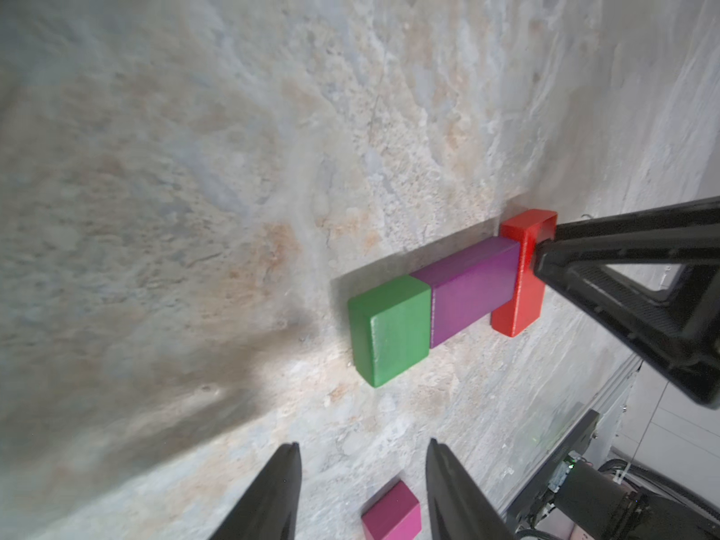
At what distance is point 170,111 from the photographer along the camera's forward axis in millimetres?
66

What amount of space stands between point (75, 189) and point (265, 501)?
72 millimetres

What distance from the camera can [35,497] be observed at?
70 millimetres

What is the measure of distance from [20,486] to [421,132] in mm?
139

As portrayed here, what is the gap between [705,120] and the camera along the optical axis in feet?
0.961

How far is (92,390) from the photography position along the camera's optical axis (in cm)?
7.1

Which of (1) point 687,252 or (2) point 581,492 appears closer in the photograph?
(1) point 687,252

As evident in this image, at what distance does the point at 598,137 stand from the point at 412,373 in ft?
0.561

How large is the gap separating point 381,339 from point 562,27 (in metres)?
0.145

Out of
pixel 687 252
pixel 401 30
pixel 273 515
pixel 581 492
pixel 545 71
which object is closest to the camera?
pixel 273 515

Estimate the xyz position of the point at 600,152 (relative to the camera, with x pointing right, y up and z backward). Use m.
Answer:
(0.149, 0.068, -0.187)

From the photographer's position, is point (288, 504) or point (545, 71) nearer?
point (288, 504)

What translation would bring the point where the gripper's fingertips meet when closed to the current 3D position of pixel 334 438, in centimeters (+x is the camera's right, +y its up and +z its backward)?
(-1.2, -1.2, -3.2)

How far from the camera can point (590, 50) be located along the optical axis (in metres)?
0.148

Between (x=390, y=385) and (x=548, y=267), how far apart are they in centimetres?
9.4

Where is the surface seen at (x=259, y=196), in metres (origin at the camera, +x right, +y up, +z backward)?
(-0.026, 0.018, -0.080)

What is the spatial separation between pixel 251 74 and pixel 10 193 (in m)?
0.050

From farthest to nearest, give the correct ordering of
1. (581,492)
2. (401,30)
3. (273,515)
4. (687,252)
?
(581,492) > (687,252) > (401,30) > (273,515)

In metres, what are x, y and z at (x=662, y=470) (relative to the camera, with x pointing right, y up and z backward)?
(0.574, -0.356, -0.545)

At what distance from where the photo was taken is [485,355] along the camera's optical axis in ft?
0.593

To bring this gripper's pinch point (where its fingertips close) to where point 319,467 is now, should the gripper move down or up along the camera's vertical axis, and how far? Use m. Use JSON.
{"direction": "down", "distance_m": 0.024}

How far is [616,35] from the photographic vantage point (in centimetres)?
15.7

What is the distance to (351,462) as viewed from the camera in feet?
0.445

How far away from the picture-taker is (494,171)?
13.4 centimetres

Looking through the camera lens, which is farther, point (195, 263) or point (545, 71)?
point (545, 71)

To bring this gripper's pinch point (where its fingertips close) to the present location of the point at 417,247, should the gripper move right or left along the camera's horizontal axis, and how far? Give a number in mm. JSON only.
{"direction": "right", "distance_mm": 21}

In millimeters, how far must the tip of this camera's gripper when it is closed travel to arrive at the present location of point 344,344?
35
